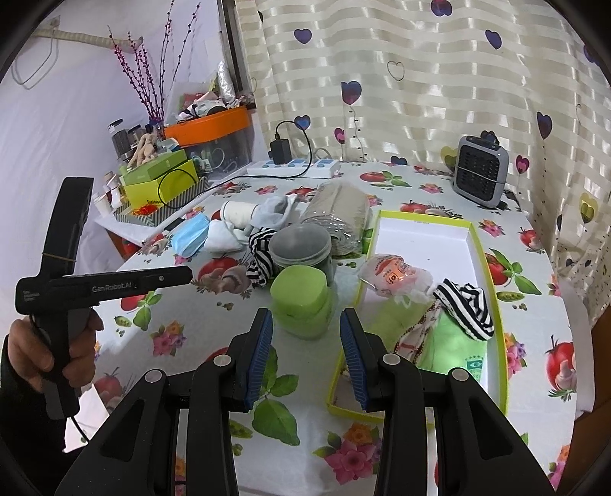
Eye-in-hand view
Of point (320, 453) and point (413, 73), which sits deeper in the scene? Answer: Point (413, 73)
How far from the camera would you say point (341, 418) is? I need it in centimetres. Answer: About 16.2 centimeters
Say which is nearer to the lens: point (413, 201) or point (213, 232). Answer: Point (213, 232)
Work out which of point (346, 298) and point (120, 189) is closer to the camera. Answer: Point (346, 298)
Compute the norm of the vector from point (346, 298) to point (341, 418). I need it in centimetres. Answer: About 13.6 centimeters
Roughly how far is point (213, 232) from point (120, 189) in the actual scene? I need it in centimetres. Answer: About 66.9 centimeters
